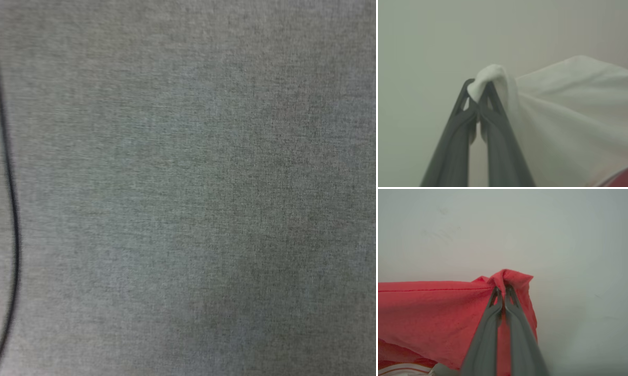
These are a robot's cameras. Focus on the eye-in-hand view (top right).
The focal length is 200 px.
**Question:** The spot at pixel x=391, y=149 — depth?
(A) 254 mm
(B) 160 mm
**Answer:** (A) 254 mm

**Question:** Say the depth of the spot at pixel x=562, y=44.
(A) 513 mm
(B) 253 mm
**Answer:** (B) 253 mm

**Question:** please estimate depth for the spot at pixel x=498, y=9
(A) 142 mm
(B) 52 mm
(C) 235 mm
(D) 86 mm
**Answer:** (C) 235 mm

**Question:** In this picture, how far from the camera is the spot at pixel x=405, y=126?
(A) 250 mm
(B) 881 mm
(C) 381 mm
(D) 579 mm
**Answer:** (A) 250 mm

